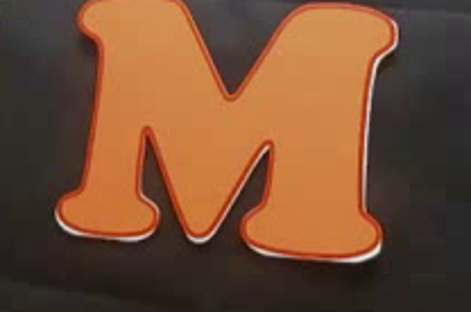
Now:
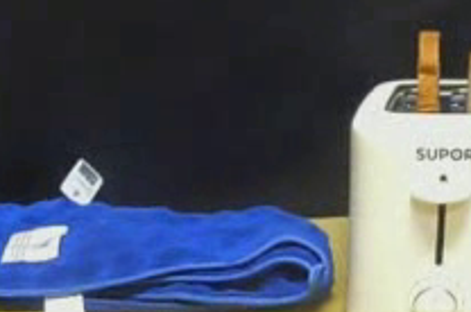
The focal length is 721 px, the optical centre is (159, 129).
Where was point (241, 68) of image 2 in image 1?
out of view
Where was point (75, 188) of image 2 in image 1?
out of view
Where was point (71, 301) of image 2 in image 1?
out of view
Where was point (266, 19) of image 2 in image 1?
out of view
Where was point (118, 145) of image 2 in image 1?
out of view
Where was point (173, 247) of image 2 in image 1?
out of view
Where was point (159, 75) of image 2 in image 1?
out of view
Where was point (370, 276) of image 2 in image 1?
out of view
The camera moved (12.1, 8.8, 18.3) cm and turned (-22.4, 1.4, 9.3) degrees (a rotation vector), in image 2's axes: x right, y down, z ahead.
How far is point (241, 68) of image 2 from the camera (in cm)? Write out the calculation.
Same point in image 1: out of view, so can't triangulate
Depth by eye ≈ 62.3 cm
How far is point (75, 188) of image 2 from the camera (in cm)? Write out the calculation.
Same point in image 1: out of view, so can't triangulate
Depth by eye ≈ 69.0 cm
